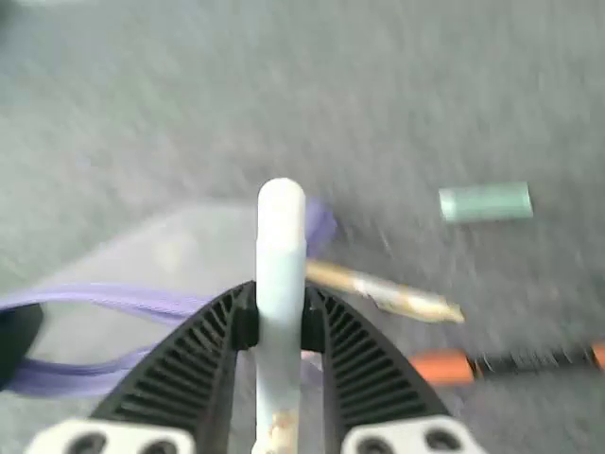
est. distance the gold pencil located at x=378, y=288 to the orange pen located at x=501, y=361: 9.3 centimetres.
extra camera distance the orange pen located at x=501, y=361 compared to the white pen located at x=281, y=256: 17.1 centimetres.
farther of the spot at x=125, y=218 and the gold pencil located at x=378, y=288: The spot at x=125, y=218.
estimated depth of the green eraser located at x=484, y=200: 32.9 centimetres.
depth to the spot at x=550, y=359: 27.9 centimetres.
